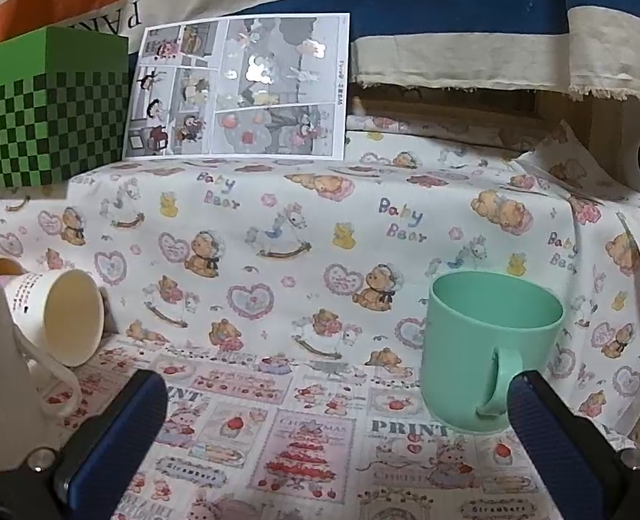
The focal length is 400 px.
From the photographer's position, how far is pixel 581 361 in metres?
0.276

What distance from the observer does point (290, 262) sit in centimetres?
29.0

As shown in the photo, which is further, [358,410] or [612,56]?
[358,410]

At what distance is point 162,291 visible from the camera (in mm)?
317

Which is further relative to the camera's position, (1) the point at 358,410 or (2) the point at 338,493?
(1) the point at 358,410

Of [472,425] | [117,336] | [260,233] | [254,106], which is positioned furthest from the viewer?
[254,106]

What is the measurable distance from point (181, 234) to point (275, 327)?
4.03 inches

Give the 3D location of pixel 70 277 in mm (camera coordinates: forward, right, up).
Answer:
(277, -199, -14)

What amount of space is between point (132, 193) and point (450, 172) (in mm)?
262

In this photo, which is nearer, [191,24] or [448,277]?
[448,277]

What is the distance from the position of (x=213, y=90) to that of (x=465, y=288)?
0.292m

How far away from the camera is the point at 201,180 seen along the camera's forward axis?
27.8 cm

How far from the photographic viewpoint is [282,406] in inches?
10.46

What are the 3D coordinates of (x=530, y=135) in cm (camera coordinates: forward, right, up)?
(35.7, 21.5, 12.8)

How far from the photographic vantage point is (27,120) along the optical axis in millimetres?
251

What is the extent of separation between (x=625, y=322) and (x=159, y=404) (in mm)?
352

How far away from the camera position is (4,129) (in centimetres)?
25.5

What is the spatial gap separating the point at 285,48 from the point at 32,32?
241 mm

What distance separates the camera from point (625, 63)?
159mm

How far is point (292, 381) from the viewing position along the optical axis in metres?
0.294

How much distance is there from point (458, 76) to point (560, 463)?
0.919ft

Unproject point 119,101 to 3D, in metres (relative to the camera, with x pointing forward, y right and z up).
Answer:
(0.351, -0.206, 0.159)

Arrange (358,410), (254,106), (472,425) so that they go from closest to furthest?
1. (472,425)
2. (358,410)
3. (254,106)
